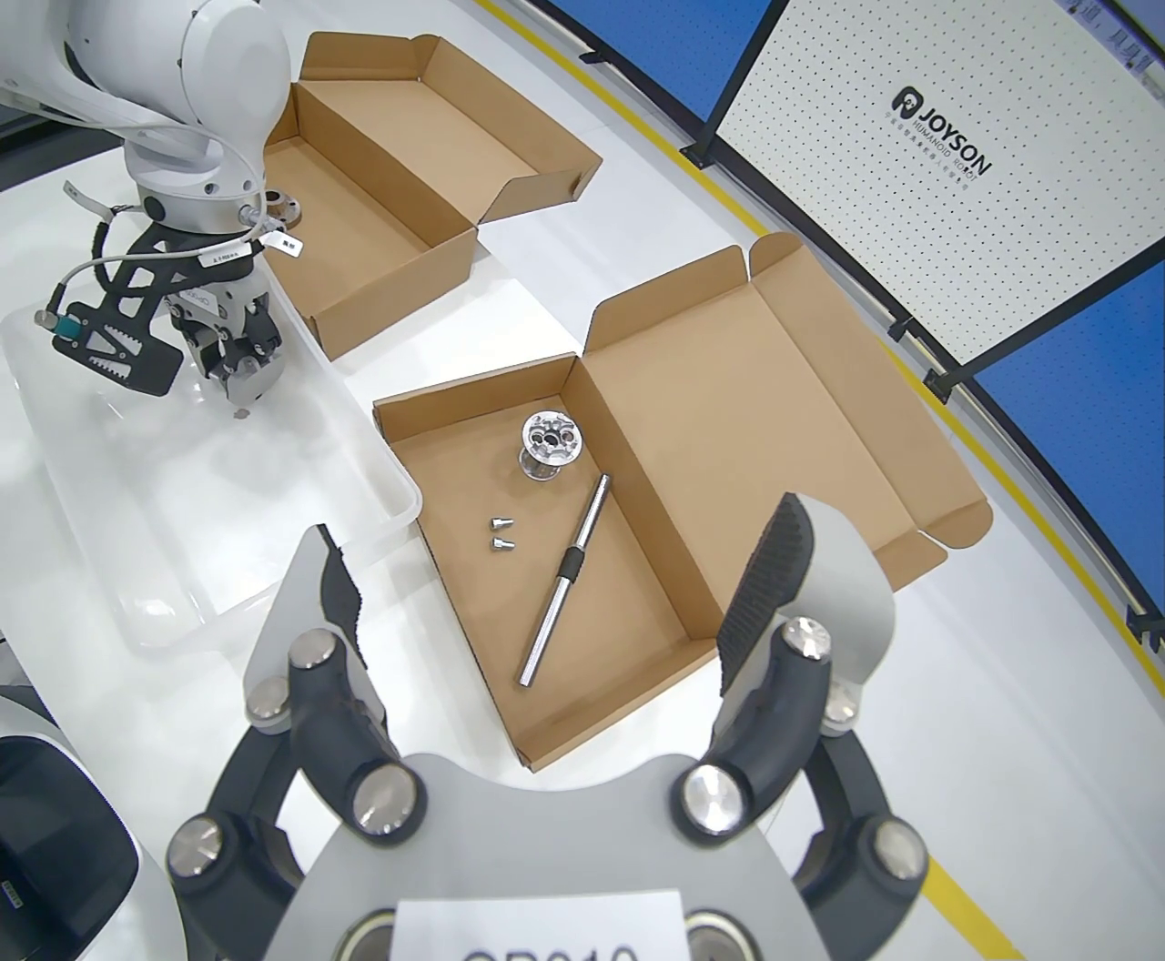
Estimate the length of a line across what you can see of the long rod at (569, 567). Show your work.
Actual size ≈ 21.3 cm
Edge pixels: (522, 686), (607, 474)
Size in pixels = √((607 − 522)² + (686 − 474)²) = 228 px
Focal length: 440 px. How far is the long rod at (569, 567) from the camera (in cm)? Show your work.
Distance from the camera = focal length × actual size ÷ size in pixels = 440 × 21.3 ÷ 228 = 41.1 cm
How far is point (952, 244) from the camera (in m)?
1.397
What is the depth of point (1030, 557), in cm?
145.5
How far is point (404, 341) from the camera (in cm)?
47.3
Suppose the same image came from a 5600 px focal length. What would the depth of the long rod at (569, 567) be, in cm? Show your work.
Distance from the camera = focal length × actual size ÷ size in pixels = 5600 × 21.3 ÷ 228 = 523.2 cm
